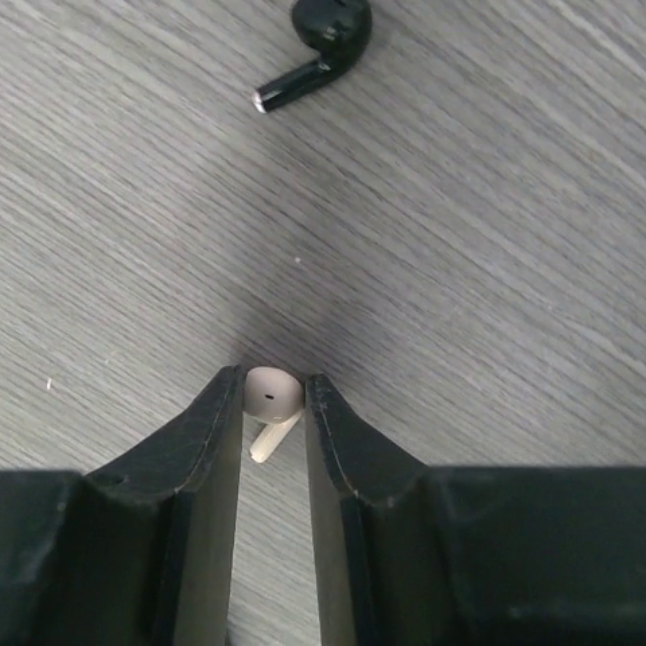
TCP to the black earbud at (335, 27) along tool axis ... 3.5 cm
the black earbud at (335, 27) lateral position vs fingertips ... 1.4 cm to the right
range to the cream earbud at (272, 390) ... 14.9 cm
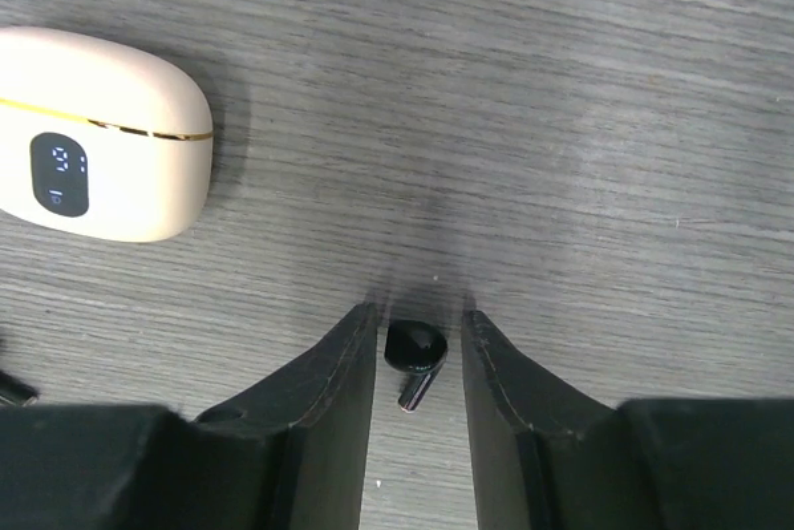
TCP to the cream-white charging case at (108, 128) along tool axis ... 0.8 cm
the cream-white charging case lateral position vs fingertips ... 6.4 cm to the left
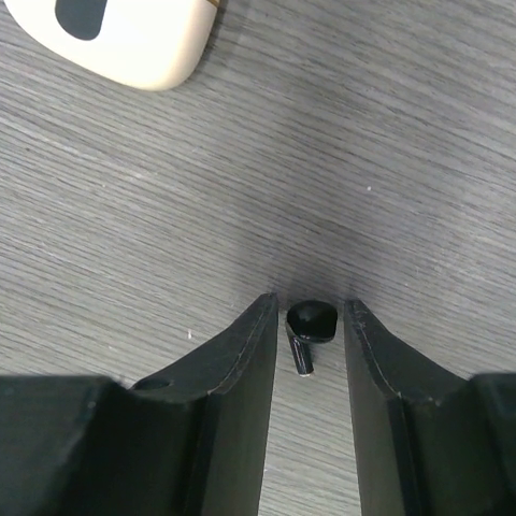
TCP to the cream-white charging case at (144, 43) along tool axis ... 2.8 cm
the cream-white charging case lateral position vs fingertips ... 4.1 cm to the left
